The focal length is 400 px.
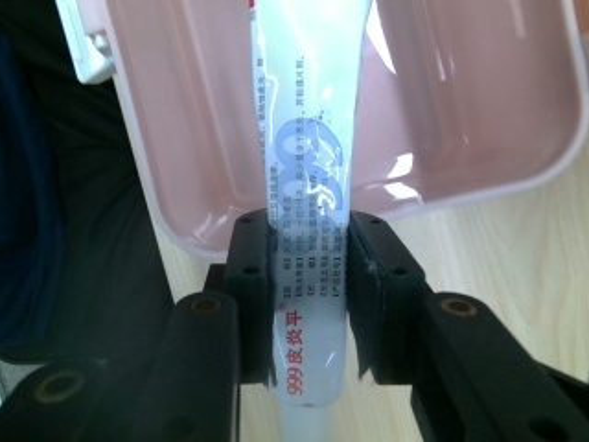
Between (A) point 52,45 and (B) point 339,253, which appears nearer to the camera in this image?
(B) point 339,253

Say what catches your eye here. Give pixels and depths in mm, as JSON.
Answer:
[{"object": "white ointment tube", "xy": [306, 174], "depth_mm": 92}, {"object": "pink plastic box", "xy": [479, 102], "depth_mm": 245}]

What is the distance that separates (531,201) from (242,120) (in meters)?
0.19

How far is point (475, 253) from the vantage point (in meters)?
0.27

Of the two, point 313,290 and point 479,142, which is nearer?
point 313,290

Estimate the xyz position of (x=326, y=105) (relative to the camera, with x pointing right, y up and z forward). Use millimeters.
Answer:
(7, 25, 88)

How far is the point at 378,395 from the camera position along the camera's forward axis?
0.942 feet

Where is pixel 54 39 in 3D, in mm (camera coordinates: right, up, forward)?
(-212, 160, 339)

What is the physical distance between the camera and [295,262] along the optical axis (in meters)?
0.10

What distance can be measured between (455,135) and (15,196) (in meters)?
0.33

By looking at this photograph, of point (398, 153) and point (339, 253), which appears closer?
point (339, 253)

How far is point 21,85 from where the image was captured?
31.6cm

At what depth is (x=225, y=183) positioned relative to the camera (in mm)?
269

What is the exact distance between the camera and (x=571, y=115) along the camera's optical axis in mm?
142

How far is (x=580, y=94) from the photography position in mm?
138

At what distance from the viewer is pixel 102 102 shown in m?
0.35

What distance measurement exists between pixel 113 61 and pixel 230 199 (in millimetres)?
128
